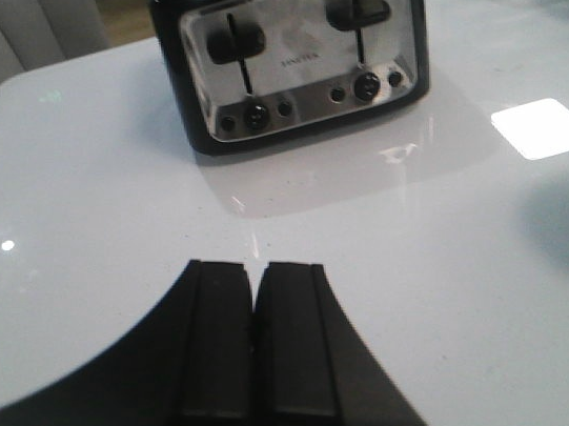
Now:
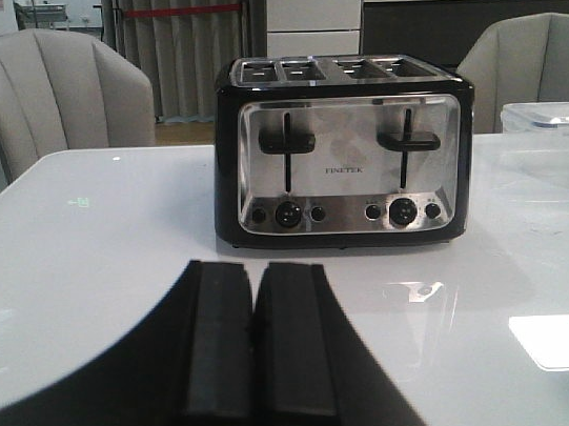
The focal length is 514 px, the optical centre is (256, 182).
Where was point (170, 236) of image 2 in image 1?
[147, 156]
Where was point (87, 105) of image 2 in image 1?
[21, 7]
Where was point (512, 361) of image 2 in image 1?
[481, 218]
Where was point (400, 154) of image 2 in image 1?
[353, 32]
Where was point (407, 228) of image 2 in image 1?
[373, 103]
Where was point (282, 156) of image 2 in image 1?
[235, 62]
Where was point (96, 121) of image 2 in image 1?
[36, 22]
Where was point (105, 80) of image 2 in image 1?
out of view
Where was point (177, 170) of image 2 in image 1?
[135, 76]
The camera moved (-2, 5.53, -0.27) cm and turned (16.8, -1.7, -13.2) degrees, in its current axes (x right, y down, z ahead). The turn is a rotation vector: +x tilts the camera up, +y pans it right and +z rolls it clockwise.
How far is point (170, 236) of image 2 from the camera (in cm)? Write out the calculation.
Same point in image 1: (147, 156)
Lens distortion: small
Corrected for the turn = (147, 156) rotated by (-16.8, 1.7, 13.2) degrees = (152, 284)
Disparity in y = 284 - 236 = 48 px
Pixels from centre = 284 - 182 = 102 px
Depth = (focal length * move down - pixels from centre * move ahead) / disparity = (514 * 5.53 - 102 * (-0.27)) / 48 = (2842.42 - (-27.54)) / 48 = 2869.96 / 48 = 59.8 cm
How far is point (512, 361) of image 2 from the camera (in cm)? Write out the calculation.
Same point in image 1: (481, 218)
Lens distortion: small
Corrected for the turn = (481, 218) rotated by (-16.8, 1.7, 13.2) degrees = (485, 437)
Disparity in y = 437 - 361 = 76 px
Pixels from centre = 437 - 182 = 255 px
Depth = (focal length * move down - pixels from centre * move ahead) / disparity = (514 * 5.53 - 255 * (-0.27)) / 76 = (2842.42 - (-68.85)) / 76 = 2911.27 / 76 = 38.3 cm
